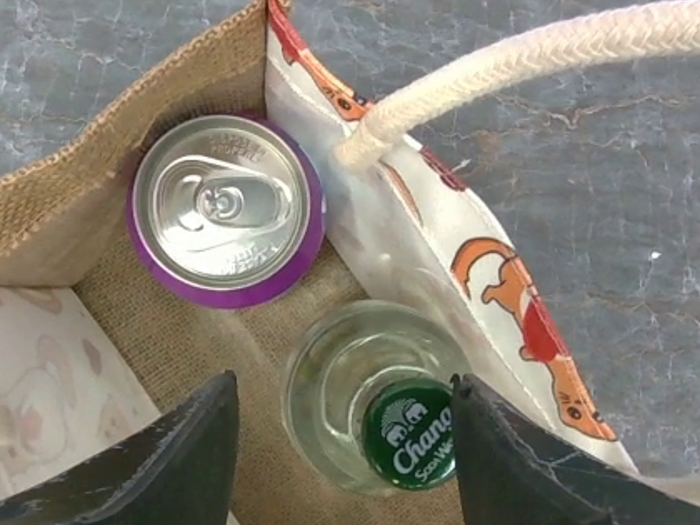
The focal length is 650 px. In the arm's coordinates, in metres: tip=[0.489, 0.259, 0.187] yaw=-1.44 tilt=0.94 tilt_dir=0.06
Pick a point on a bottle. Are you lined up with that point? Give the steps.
Bottle: pixel (369, 374)
Where the gripper would land if lowered vertically: (332, 388)
Gap right in the image ≈ 0.011 m
Gap up in the image ≈ 0.004 m
Image right, in the arm's axes = (cos(yaw), sin(yaw)) = (cos(-1.44), sin(-1.44)) = (0.130, -0.991)
Image up, in the arm's axes = (-sin(yaw), cos(yaw)) = (0.991, 0.130)
Move = gap right * image right + gap up * image up = 0.011 * (0.130, -0.991) + 0.004 * (0.991, 0.130) = (0.005, -0.010) m
Target = tip + move = (0.489, 0.259) + (0.005, -0.010) = (0.494, 0.249) m
Distance to move = sqrt(0.005^2 + (-0.010)^2) = 0.011 m
Lined up (within 0.02 m)? 0.011 < 0.02, so yes
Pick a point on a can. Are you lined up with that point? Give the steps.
Can: pixel (227, 202)
Where the gripper would land if lowered vertically: (332, 388)
Gap right in the image ≈ -0.031 m
Gap up in the image ≈ 0.056 m
Image right, in the arm's axes = (cos(yaw), sin(yaw)) = (cos(-1.44), sin(-1.44)) = (0.130, -0.991)
Image up, in the arm's axes = (-sin(yaw), cos(yaw)) = (0.991, 0.130)
Move = gap right * image right + gap up * image up = -0.031 * (0.130, -0.991) + 0.056 * (0.991, 0.130) = (0.051, 0.038) m
Target = tip + move = (0.489, 0.259) + (0.051, 0.038) = (0.540, 0.297) m
Distance to move = sqrt(0.051^2 + 0.038^2) = 0.064 m
Lined up (within 0.02 m)? 0.064 >= 0.02, so no
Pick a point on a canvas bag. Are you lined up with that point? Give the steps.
Canvas bag: pixel (42, 227)
Where the gripper would land if lowered vertically: (332, 388)
Gap right in the image ≈ -0.082 m
Gap up in the image ≈ 0.045 m
Image right, in the arm's axes = (cos(yaw), sin(yaw)) = (cos(-1.44), sin(-1.44)) = (0.130, -0.991)
Image up, in the arm's axes = (-sin(yaw), cos(yaw)) = (0.991, 0.130)
Move = gap right * image right + gap up * image up = -0.082 * (0.130, -0.991) + 0.045 * (0.991, 0.130) = (0.034, 0.087) m
Target = tip + move = (0.489, 0.259) + (0.034, 0.087) = (0.523, 0.346) m
Distance to move = sqrt(0.034^2 + 0.087^2) = 0.093 m
Lined up (within 0.02 m)? 0.093 >= 0.02, so no
